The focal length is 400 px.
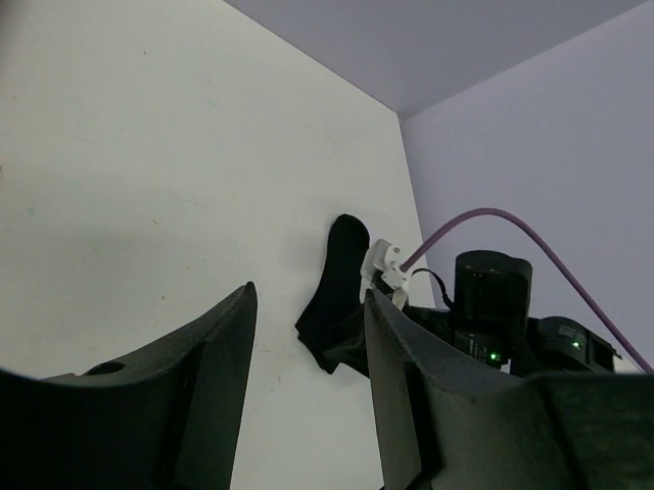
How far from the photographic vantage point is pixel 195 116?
0.465 m

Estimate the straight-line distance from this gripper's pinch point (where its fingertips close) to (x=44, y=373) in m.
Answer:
0.265

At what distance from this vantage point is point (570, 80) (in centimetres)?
72.7

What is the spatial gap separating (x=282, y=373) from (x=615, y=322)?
1.873 feet

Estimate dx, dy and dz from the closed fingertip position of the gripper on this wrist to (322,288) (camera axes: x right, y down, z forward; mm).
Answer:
(2, 40, 417)

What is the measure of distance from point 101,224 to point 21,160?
75 millimetres

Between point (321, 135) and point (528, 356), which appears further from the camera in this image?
point (321, 135)

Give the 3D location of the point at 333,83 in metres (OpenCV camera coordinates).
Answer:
(0.015, -0.300, 0.726)

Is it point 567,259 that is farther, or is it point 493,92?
point 493,92

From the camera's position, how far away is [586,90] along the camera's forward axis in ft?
2.332

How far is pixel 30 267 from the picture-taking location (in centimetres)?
30.6

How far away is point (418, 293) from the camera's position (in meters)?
0.792

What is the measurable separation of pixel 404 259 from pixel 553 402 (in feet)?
1.239

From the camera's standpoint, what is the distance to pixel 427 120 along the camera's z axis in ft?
2.990

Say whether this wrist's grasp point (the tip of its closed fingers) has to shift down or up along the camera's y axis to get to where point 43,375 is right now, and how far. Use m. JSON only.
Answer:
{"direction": "down", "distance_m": 0.078}

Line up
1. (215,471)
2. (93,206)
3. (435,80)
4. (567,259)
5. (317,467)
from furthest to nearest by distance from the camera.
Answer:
(435,80) > (567,259) > (317,467) > (93,206) > (215,471)

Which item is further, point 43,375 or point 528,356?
point 528,356

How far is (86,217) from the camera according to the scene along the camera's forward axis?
0.346 metres

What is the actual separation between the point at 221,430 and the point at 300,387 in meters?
0.414

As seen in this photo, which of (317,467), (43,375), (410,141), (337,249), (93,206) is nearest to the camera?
(43,375)

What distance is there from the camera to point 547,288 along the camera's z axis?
0.731m

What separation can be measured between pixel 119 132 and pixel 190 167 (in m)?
0.079

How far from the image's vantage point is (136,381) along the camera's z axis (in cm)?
6.3

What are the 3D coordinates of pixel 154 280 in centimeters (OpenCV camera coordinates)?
(-16.3, 3.1, 38.1)

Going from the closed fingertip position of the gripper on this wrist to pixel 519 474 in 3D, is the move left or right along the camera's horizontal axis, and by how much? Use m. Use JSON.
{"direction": "right", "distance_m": 0.024}

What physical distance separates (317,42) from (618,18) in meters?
0.525

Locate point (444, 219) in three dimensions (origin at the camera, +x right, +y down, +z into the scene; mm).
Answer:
(258, -60, 871)
